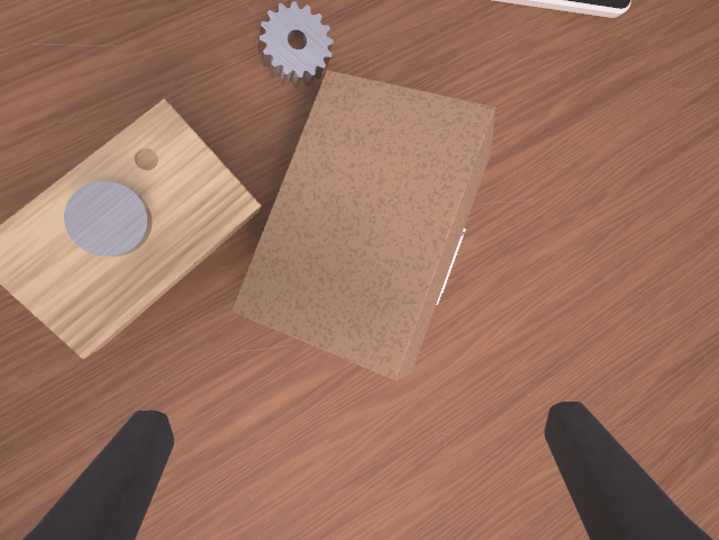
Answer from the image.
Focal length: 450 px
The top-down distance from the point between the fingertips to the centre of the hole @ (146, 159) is 9.3 cm.
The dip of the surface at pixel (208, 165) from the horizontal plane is 0°.
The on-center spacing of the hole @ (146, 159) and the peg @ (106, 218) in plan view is 2.8 cm.
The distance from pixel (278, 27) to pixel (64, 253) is 13.8 cm.
